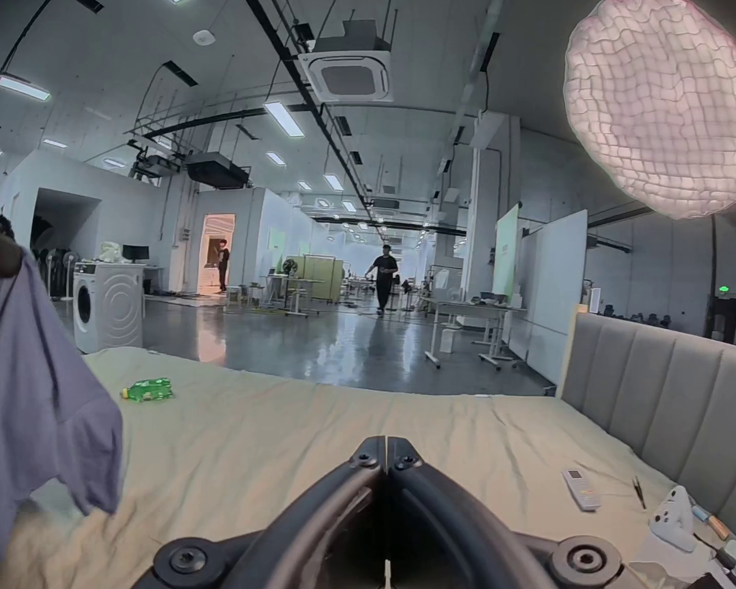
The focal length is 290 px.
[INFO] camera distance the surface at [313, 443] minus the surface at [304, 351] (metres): -2.68
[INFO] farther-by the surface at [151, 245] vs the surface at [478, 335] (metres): 1.02
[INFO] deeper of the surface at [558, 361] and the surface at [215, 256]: surface at [215, 256]
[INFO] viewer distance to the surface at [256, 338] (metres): 3.64
